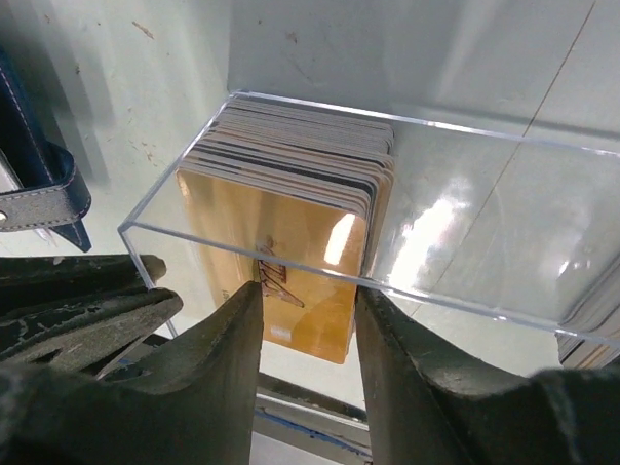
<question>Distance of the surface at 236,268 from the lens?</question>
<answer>14.6 cm.</answer>
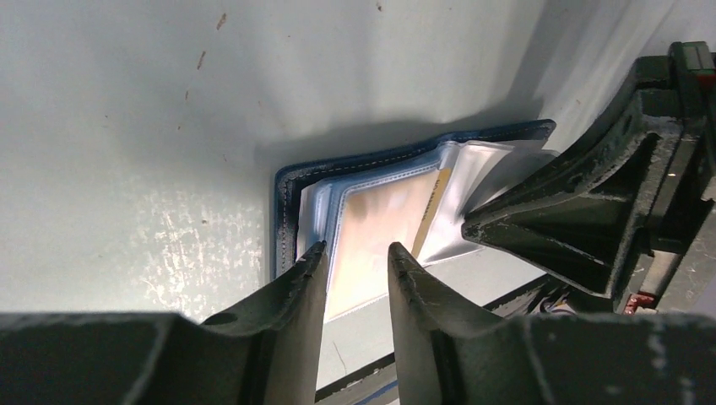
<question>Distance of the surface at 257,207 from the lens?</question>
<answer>13.6 cm.</answer>
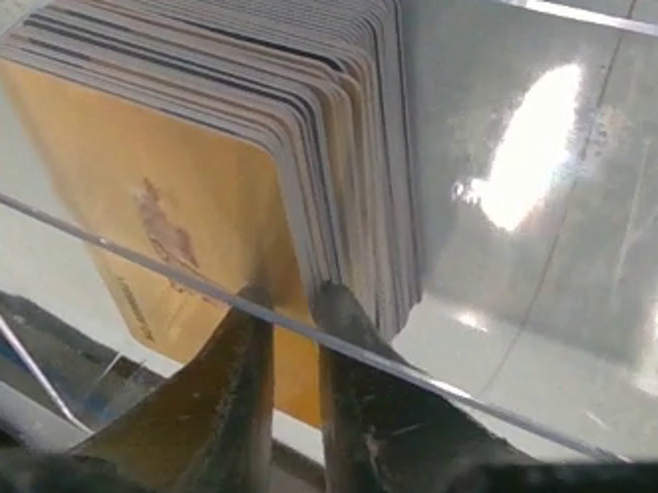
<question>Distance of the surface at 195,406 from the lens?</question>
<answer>9.2 cm.</answer>
